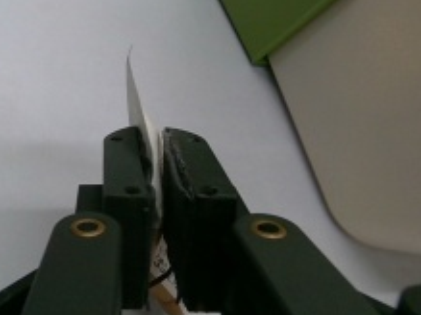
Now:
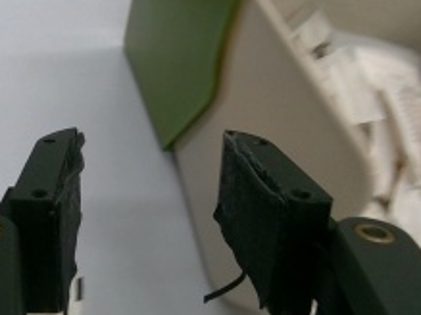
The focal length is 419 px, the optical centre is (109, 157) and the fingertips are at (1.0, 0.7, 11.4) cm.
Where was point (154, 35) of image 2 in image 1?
out of view
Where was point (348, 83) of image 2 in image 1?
out of view
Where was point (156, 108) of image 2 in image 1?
[240, 25]
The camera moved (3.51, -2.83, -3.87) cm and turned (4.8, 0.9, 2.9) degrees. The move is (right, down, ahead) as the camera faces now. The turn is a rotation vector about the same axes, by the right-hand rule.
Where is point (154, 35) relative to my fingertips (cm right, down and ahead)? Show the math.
Same point in image 1: out of view, so can't triangulate
Estimated depth ≈ 25.9 cm
Right of the camera = (x - centre x) × depth / focal length = (154 - 109) × 25.9 / 419 = 2.8 cm
Down from the camera = (y - centre y) × depth / focal length = (35 - 157) × 25.9 / 419 = -7.5 cm
From the fingertips = (right, down, depth) - fingertips = (2.8, -7.5, 25.9) - (1.0, 0.7, 11.4) = (1.8, -8.2, 14.5) cm
Between the fingers? no
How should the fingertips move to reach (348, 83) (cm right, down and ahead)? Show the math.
Same point in image 1: out of view, so can't triangulate
Estimated depth ≈ 18.6 cm
Right of the camera = (x - centre x) × depth / focal length = (348 - 109) × 18.6 / 419 = 10.6 cm
Down from the camera = (y - centre y) × depth / focal length = (83 - 157) × 18.6 / 419 = -3.3 cm
From the fingertips = (right, down, depth) - fingertips = (10.6, -3.3, 18.6) - (1.0, 0.7, 11.4) = (9.6, -4.0, 7.2) cm
Between the fingers? no
